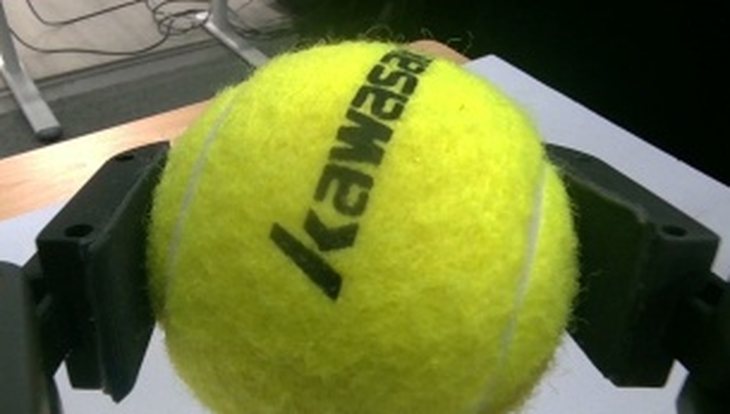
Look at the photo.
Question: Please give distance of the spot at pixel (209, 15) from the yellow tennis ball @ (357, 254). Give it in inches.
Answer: ~88.0 inches

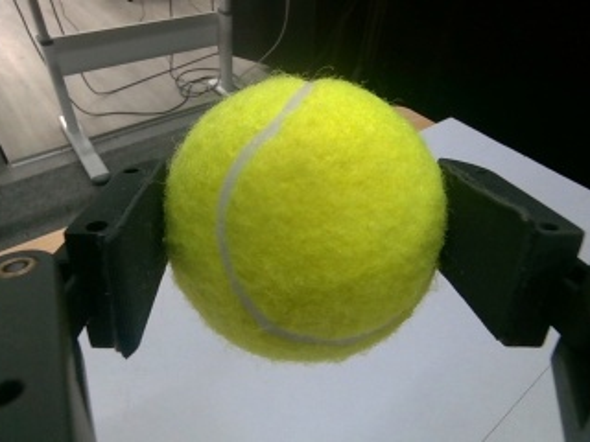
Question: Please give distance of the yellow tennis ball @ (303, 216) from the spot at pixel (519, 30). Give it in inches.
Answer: ~53.1 inches

